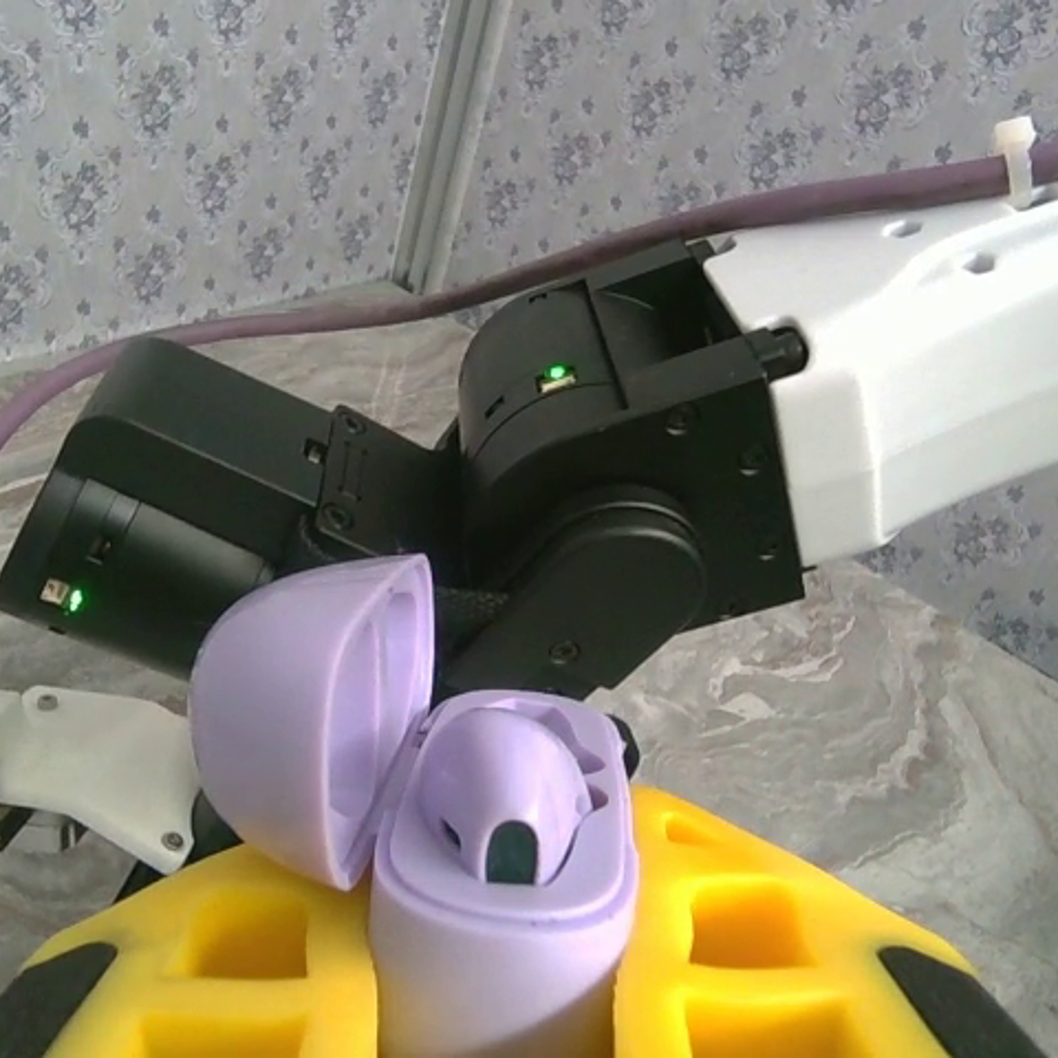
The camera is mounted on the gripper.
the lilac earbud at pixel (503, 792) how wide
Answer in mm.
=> roughly 13 mm
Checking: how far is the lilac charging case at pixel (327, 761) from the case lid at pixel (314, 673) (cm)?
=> roughly 0.6 cm
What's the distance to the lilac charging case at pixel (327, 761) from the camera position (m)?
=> roughly 0.058 m
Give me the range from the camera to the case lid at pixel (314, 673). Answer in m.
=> roughly 0.060 m
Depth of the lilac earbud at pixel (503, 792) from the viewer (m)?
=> roughly 0.061 m
